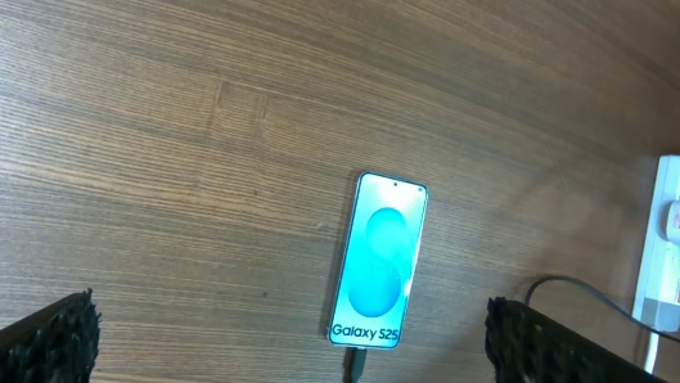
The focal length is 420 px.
> how much to nudge the hand left or right for the phone at (392, 198)
Measure in meters. Round it.
right 0.08 meters
